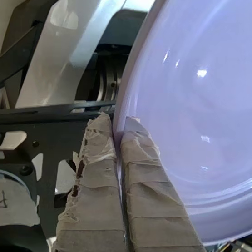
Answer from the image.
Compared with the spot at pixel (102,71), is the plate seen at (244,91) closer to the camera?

Yes.

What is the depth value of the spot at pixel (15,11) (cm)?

63.5

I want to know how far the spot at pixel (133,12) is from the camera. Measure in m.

0.567

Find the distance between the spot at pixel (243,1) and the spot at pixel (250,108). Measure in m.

0.063

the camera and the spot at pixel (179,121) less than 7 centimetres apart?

No.

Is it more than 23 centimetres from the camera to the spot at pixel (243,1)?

No.

